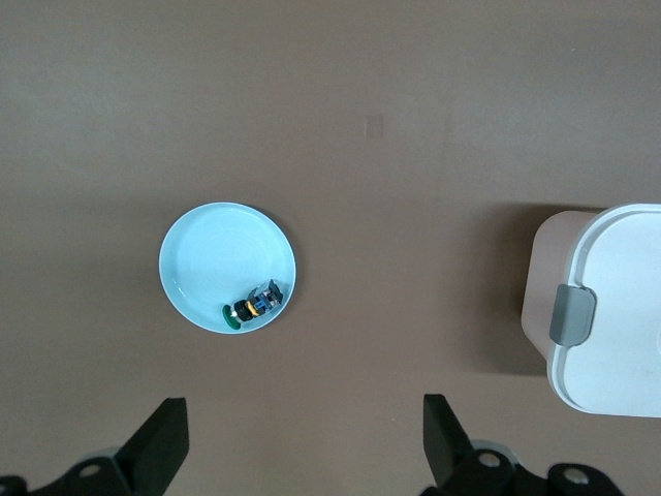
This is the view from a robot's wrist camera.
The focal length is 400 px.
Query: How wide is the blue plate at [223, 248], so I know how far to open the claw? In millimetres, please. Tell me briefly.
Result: The blue plate at [223, 248] is roughly 183 mm across.
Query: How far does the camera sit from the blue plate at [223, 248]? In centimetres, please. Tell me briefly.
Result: The camera sees the blue plate at [223, 248] at a depth of 55.0 cm.
